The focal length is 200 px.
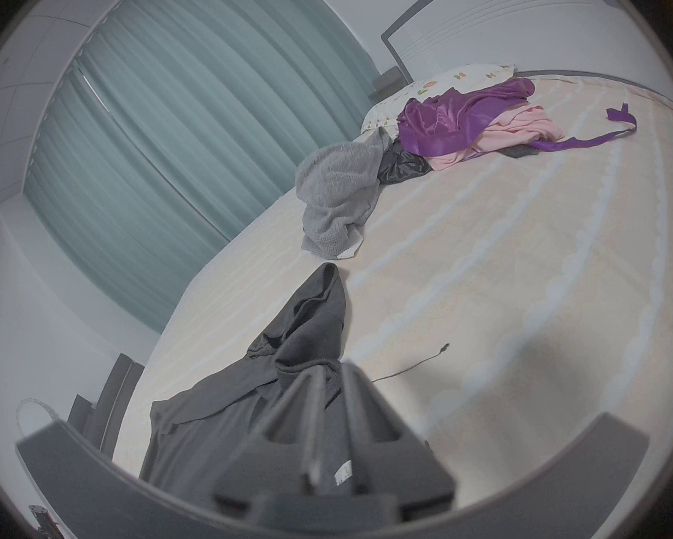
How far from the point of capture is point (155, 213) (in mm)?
1154

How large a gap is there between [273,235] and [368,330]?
49.1 centimetres

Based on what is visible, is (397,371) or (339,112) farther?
(339,112)

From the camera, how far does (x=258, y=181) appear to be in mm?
1261

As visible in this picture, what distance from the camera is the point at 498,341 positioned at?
10.7 cm

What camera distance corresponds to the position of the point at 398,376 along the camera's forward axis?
0.438ft

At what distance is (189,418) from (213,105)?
1.58 metres

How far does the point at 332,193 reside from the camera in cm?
28.4

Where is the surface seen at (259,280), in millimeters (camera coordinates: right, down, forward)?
(-167, 24, 407)

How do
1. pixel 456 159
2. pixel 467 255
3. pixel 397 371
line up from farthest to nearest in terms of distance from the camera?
pixel 456 159 → pixel 467 255 → pixel 397 371

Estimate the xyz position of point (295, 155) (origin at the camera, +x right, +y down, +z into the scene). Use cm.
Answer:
(-28.2, -78.8, 122.4)

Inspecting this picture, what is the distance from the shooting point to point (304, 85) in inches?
38.73

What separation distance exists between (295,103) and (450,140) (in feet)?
4.18

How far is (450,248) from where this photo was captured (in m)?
0.18

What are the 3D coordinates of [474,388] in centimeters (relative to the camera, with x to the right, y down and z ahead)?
(8.8, 7.5, 9.9)

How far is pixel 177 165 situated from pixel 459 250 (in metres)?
1.68

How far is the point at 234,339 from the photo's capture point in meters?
0.30

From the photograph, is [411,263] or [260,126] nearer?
[411,263]

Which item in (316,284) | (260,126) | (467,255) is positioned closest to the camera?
(467,255)

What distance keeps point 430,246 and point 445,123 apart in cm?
21.4

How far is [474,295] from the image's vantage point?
13.8 cm

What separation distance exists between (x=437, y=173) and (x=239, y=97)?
139.3 cm

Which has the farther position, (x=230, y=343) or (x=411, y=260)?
(x=230, y=343)
